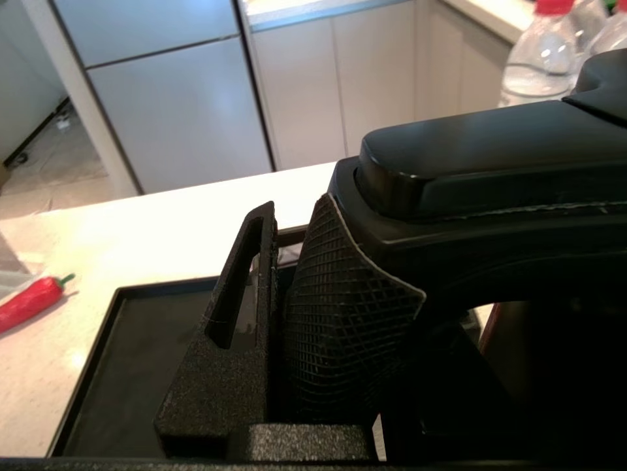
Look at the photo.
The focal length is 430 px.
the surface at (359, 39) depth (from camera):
1.7 m
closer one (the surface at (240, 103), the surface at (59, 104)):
The surface at (240, 103)
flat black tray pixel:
(124, 366)
